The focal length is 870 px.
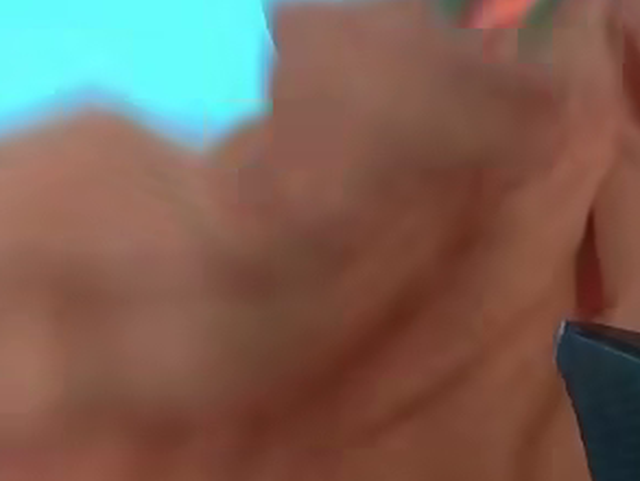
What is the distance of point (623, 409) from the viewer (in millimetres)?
94

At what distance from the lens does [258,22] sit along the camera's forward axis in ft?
0.97

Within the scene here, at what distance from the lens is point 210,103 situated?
0.918ft

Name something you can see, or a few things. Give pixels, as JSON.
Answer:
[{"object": "fabric", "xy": [335, 468]}]

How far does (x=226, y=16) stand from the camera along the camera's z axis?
0.994 feet

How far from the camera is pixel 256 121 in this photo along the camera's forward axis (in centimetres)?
27.0

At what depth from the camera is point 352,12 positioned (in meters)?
0.29
